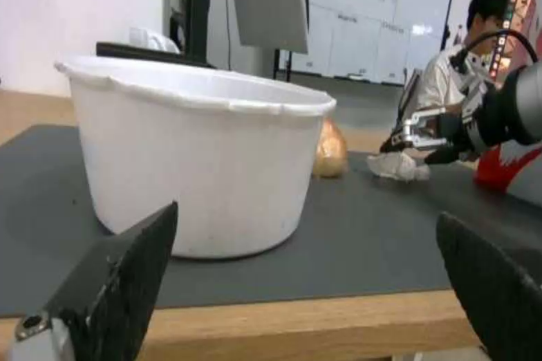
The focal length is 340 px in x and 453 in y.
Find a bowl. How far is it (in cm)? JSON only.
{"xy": [197, 161], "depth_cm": 21.4}
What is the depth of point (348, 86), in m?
3.121
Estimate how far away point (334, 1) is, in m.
2.760
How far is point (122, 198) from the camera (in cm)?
23.6
